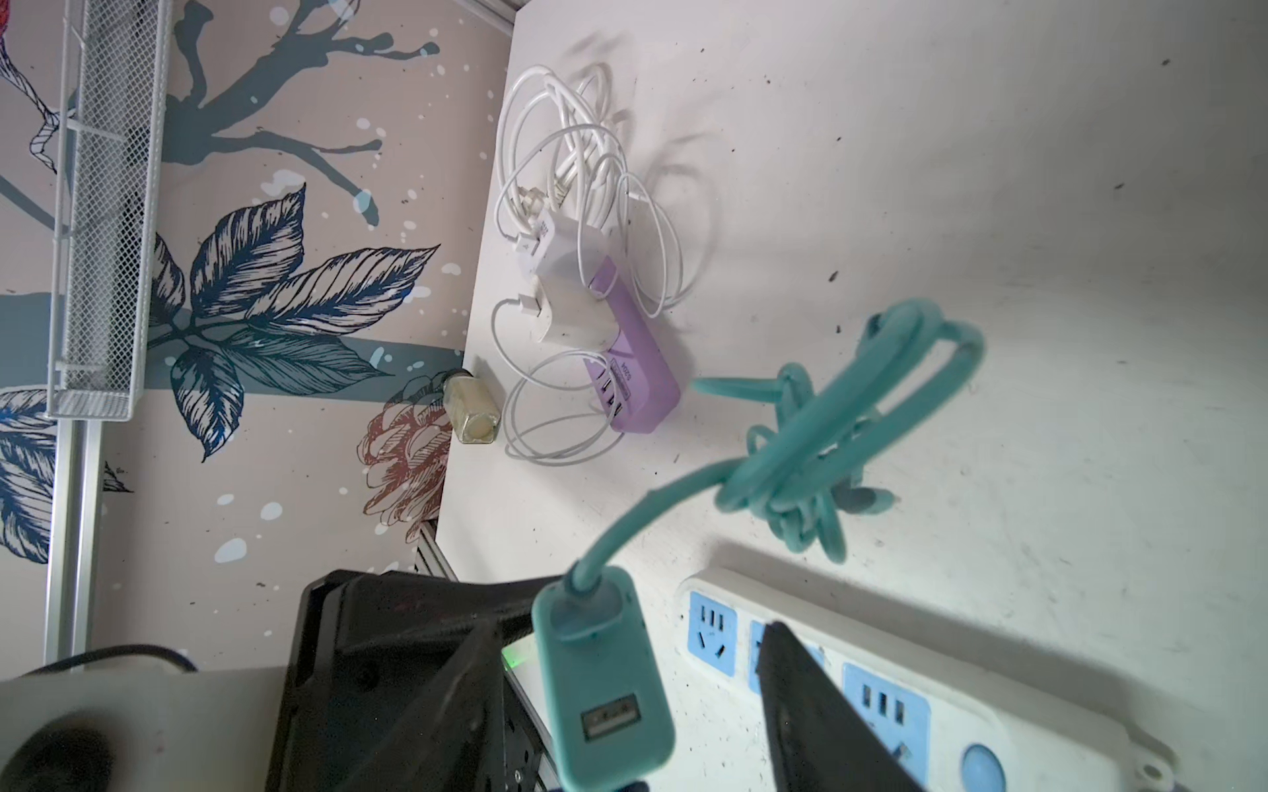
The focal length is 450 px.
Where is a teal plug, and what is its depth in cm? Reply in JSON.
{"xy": [601, 678], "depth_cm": 9.7}
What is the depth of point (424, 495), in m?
0.727
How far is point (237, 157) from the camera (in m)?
0.501
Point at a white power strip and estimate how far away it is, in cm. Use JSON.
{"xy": [975, 732], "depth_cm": 16.5}
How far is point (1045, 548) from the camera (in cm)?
17.4
